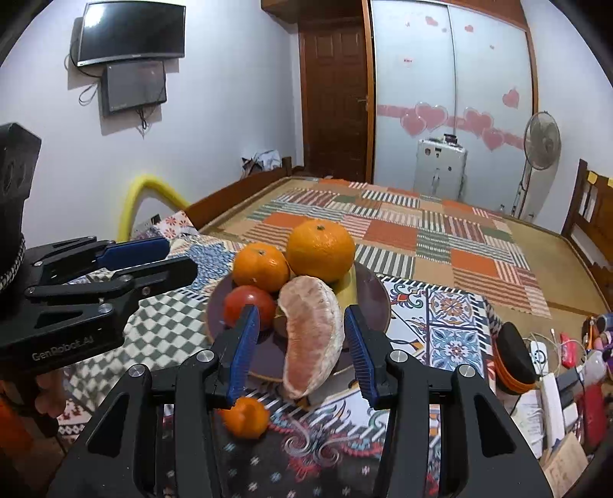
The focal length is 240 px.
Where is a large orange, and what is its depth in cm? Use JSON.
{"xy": [320, 249], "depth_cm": 20.8}
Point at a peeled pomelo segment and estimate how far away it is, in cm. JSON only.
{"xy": [309, 305], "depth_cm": 18.4}
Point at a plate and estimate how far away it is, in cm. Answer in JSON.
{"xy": [373, 300], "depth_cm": 24.3}
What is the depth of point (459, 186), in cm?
134.4
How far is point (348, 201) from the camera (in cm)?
104.6
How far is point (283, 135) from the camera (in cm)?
243.8
